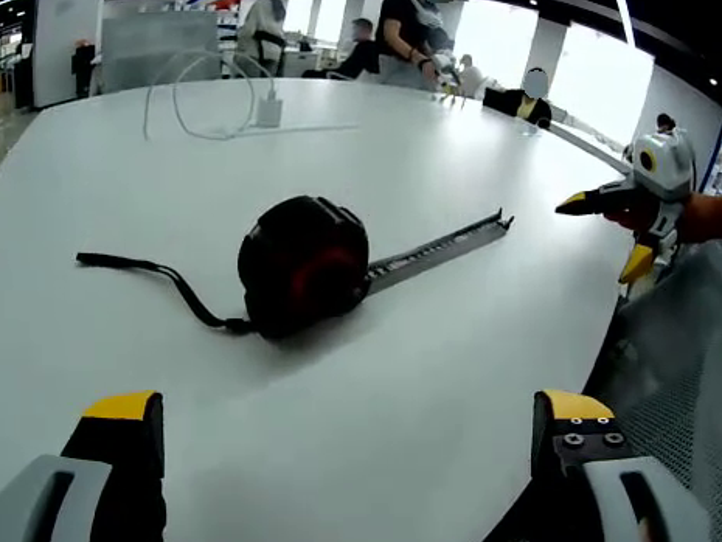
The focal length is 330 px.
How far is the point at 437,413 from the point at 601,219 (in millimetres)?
645

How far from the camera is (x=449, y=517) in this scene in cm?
14.1

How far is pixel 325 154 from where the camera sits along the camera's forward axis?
49.6cm

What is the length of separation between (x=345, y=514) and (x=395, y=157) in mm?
525

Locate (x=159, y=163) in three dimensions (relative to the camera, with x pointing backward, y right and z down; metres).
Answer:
(-0.378, -0.281, -0.144)

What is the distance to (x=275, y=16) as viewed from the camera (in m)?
2.118

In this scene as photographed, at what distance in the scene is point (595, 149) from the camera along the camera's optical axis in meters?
1.943

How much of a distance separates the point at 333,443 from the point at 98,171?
449 mm

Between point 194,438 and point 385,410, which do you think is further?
point 385,410

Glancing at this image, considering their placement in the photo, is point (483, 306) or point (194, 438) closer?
point (194, 438)

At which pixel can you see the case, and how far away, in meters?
[308,264], 0.183 meters

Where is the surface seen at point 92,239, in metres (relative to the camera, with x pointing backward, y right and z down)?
(-0.240, -0.260, -0.024)

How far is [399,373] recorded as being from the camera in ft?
0.708

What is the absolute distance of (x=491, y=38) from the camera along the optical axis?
4.299 m

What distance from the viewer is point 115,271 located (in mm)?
221

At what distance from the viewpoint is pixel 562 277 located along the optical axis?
35.6cm

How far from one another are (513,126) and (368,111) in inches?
33.76

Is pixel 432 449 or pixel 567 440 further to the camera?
pixel 432 449
